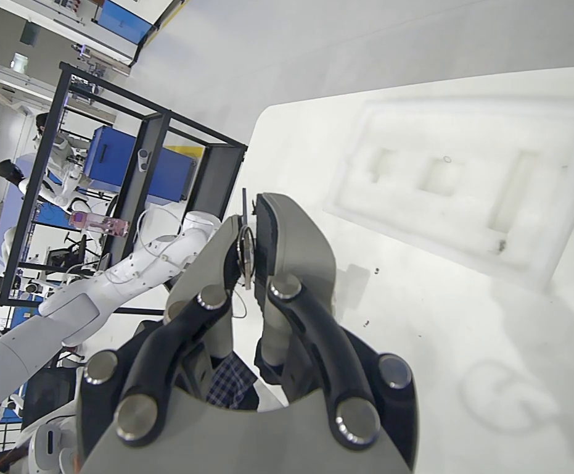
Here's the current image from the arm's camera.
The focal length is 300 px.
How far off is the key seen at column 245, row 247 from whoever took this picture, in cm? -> About 11.2 centimetres from the camera.
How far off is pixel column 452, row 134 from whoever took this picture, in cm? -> About 40.6 centimetres from the camera.
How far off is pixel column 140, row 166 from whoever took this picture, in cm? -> About 106.9 centimetres from the camera.
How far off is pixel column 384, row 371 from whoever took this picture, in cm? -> About 7.5 centimetres from the camera.
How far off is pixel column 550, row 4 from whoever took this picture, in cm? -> About 84.9 centimetres from the camera.
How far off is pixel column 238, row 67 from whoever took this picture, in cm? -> About 213.5 centimetres from the camera.
